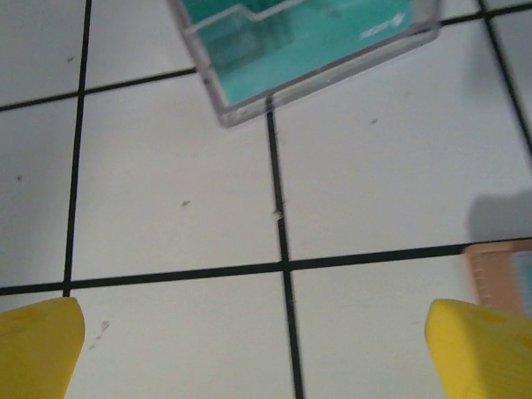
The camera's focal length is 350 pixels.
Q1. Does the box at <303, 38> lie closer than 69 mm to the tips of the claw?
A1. no

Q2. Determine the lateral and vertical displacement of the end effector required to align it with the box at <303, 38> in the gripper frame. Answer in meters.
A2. Shift 0.020 m to the right and 0.065 m up.

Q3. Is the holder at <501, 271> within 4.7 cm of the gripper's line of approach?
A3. no

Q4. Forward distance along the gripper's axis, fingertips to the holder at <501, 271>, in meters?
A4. Roughly 0.028 m ahead of the tips.

